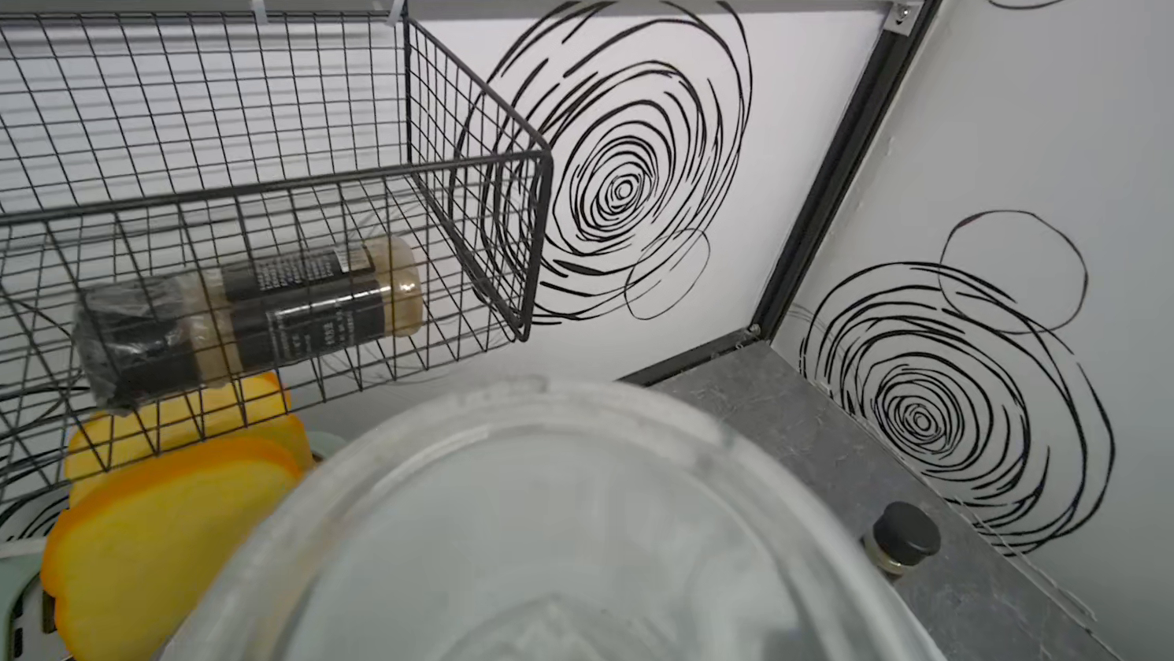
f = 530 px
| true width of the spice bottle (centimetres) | 3.7 |
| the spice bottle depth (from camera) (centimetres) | 17.9 |
